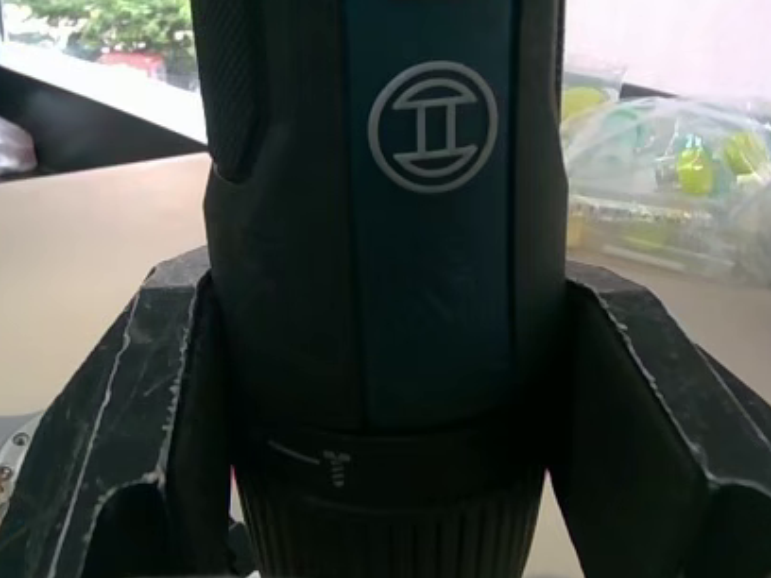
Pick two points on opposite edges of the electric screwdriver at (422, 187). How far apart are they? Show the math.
True size ≈ 3.3 cm
Opposite edges: (208, 187), (564, 187)
Size in the image = 564 - 208 = 356 px
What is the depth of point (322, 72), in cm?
6.2
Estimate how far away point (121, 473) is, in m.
0.057
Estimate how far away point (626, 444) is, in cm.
6.6
